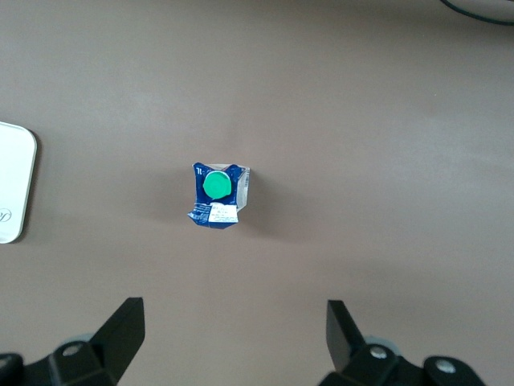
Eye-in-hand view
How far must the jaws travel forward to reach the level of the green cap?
8.7 inches
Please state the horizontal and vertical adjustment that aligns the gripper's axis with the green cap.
Left 1.5 inches, up 1.8 inches
